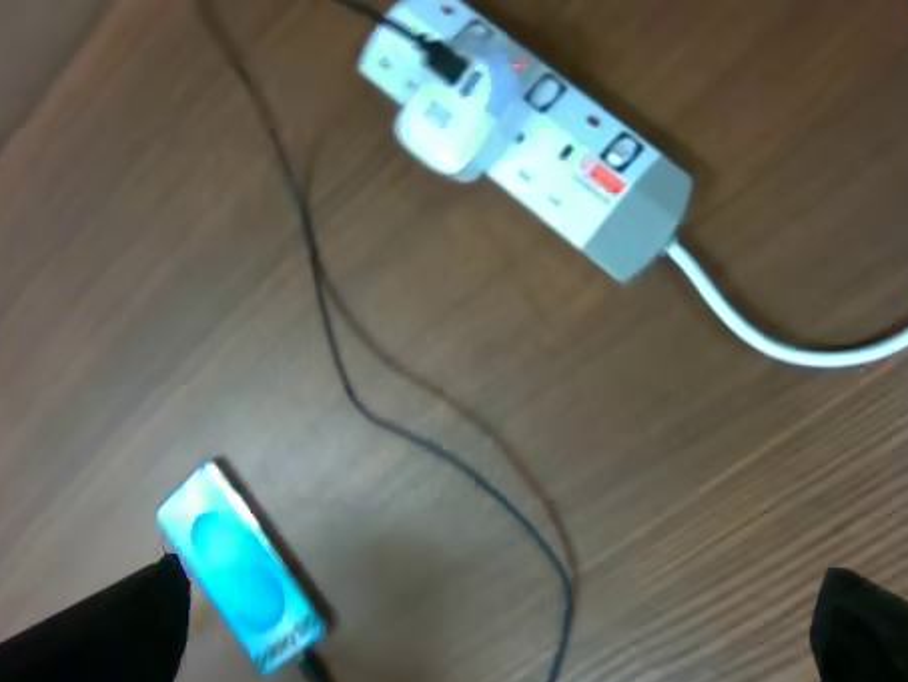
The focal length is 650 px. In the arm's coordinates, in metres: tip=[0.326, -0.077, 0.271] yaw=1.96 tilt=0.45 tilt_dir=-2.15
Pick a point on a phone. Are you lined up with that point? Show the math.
Phone: at (233, 560)
Going straight down, the gripper lands at: (635, 389)
Gap right in the image ~ -0.272 m
Gap up in the image ~ -0.131 m
Image right, in the arm's axes = (cos(yaw), sin(yaw)) = (cos(1.96), sin(1.96)) = (-0.379, 0.925)
Image up, in the arm's axes = (-sin(yaw), cos(yaw)) = (-0.925, -0.379)
Move = gap right * image right + gap up * image up = -0.272 * (-0.379, 0.925) + (-0.131) * (-0.925, -0.379) = (0.224, -0.202) m
Goal = tip + move = (0.326, -0.077) + (0.224, -0.202) = (0.550, -0.279) m
Length of the move = sqrt(0.224**2 + (-0.202)**2) = 0.302 m
Lined up (within 0.02 m)? 0.302 >= 0.02, so no
